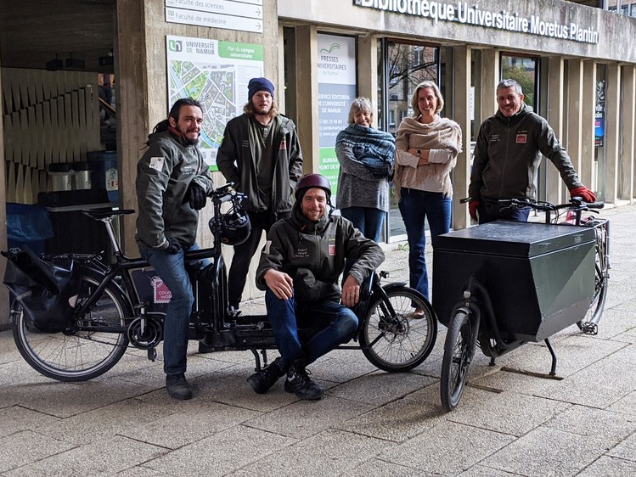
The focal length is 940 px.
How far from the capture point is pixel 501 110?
704 cm

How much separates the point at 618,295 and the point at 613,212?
846 cm

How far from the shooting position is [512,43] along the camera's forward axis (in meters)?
13.6

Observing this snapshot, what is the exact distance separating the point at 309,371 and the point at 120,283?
130cm

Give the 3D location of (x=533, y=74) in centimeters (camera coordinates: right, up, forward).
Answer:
(354, 270, 1546)

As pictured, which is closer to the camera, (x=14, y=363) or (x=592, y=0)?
(x=14, y=363)

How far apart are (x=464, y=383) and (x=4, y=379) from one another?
2.83 m

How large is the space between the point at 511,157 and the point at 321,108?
3.98 meters

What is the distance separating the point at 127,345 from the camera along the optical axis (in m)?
5.79

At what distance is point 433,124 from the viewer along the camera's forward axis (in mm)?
7447

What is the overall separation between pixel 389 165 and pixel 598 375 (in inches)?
105

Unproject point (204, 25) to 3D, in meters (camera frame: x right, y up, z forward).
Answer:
(-0.97, 1.82, 8.01)

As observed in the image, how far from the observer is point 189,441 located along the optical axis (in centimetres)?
464

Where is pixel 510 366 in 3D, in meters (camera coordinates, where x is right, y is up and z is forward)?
(1.23, -0.82, 6.01)

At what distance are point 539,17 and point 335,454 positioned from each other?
11253 mm

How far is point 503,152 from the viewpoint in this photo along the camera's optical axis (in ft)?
23.1

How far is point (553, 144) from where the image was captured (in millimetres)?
6862

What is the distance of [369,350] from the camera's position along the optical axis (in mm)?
5832

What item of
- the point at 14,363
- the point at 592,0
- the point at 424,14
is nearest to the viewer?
the point at 14,363

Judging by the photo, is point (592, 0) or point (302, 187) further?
point (592, 0)

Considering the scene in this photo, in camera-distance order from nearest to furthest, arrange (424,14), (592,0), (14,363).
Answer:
(14,363), (424,14), (592,0)

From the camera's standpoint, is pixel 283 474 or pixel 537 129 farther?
pixel 537 129

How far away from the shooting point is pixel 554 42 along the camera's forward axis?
48.6 feet
